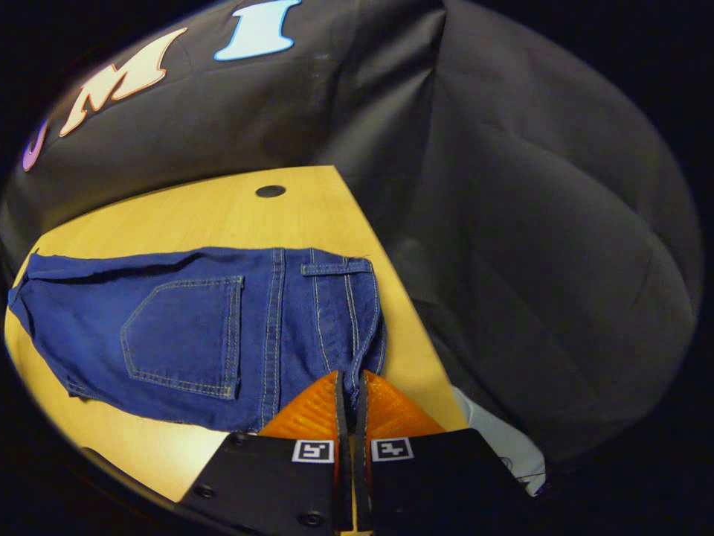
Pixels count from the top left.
Input: Camera distance of the surface at (x=535, y=376)?
Output: 42.7 cm.
Input: The surface at (x=251, y=156) — depth?
Output: 46.9 cm.
Input: What's the distance from my viewpoint to the surface at (x=387, y=447)?
Output: 6.1 cm.
Input: the surface at (x=396, y=228) vs the surface at (x=382, y=147), which is further away
Output: The surface at (x=396, y=228).
Input: distance camera the surface at (x=263, y=176)
Output: 47.1 cm.
Input: Depth of the surface at (x=271, y=430) from the viewer?
Output: 7.4 cm.
